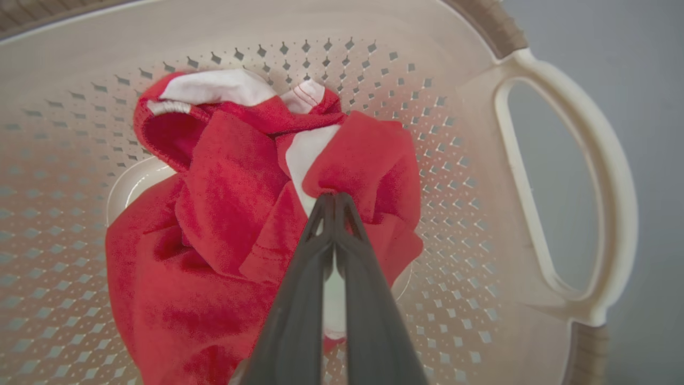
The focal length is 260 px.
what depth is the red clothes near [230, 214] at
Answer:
about 5.5 in
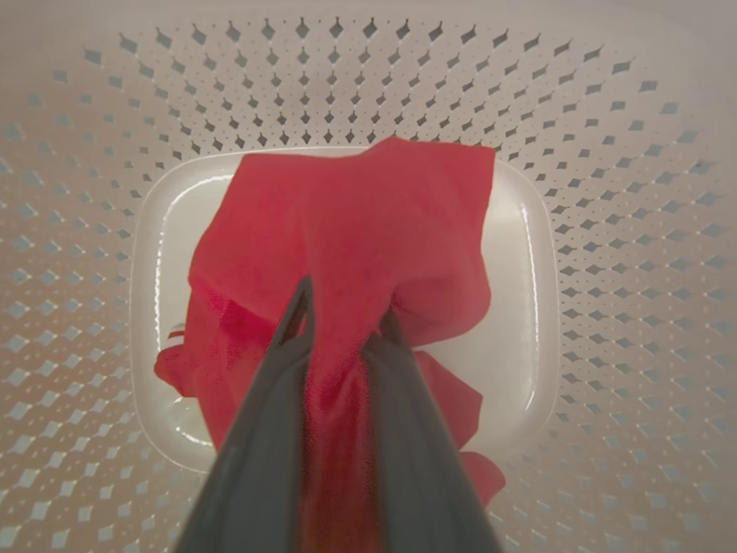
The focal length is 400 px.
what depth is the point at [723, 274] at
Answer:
about 6.2 in
